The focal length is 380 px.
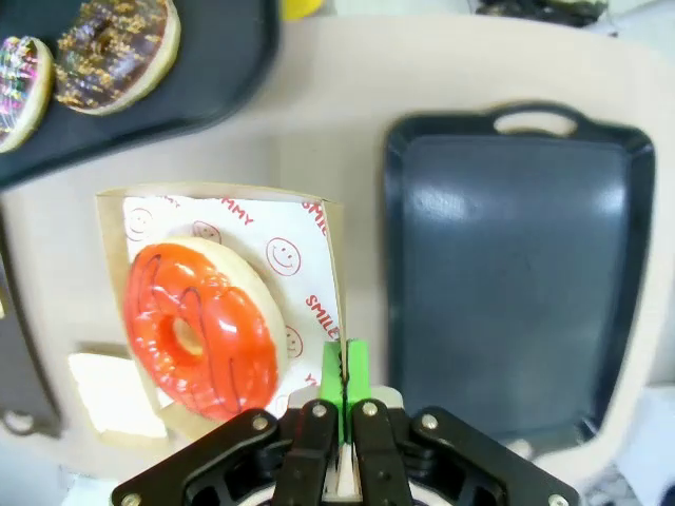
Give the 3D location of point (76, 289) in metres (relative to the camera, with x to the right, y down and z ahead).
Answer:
(-0.317, 0.033, 0.387)

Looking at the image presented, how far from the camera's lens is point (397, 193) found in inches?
13.02

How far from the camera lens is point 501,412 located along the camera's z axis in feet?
1.31

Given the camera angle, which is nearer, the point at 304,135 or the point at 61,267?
the point at 304,135

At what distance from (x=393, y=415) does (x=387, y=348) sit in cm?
28.8

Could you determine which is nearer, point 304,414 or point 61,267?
point 304,414

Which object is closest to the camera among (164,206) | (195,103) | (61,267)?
(164,206)

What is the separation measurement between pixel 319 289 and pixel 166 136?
274mm

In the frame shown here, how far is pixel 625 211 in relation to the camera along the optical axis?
0.33m

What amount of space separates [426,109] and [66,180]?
389mm

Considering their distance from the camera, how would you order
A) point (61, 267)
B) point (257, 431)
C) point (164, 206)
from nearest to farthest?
point (257, 431)
point (164, 206)
point (61, 267)

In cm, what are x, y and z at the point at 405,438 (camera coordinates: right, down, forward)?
(1.8, 4.7, 9.5)

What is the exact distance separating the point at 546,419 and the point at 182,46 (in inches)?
22.94

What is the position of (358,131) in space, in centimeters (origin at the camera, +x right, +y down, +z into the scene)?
(1.7, -11.6, 32.6)

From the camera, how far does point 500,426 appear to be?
0.41 meters

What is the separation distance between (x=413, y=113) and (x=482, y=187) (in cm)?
9.2

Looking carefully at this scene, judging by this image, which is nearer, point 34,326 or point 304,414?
point 304,414

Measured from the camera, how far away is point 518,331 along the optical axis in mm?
369

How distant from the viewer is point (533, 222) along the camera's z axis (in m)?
0.34

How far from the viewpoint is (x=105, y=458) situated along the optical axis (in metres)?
0.47

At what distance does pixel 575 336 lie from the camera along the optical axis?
0.37 meters

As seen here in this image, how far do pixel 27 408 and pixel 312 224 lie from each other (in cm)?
65.5

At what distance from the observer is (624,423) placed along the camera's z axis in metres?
0.41
